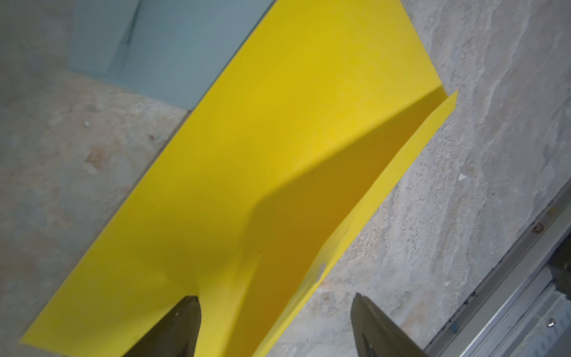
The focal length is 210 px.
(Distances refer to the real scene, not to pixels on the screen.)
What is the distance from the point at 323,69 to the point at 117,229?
110 mm

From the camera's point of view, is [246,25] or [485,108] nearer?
[246,25]

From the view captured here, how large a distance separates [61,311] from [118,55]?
0.10 m

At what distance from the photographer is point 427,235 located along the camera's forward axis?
148mm

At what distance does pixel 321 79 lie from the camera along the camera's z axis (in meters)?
0.10

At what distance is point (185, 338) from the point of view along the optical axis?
7.7cm

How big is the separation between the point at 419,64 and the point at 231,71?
10.0 cm

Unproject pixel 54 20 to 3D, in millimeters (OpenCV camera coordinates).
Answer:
(-75, -48, 66)

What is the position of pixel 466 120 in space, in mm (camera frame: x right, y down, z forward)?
(116, -34, 138)

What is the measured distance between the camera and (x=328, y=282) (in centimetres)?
12.6

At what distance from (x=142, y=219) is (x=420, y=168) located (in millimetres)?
154

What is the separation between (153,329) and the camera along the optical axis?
2.72 inches

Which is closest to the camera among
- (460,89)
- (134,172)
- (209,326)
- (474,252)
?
(134,172)

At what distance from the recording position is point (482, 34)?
0.13 metres

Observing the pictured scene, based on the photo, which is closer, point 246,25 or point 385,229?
point 246,25

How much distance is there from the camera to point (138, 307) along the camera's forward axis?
0.289 feet

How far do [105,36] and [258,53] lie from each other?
0.05m

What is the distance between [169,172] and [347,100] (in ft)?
0.29

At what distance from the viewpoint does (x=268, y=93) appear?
91 mm

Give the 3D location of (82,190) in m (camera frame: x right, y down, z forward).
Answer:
(-0.078, 0.004, 0.075)

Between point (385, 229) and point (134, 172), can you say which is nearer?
point (134, 172)

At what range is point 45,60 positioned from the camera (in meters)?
0.07

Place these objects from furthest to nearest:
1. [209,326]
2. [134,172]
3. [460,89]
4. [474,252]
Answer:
[474,252] > [460,89] > [209,326] > [134,172]
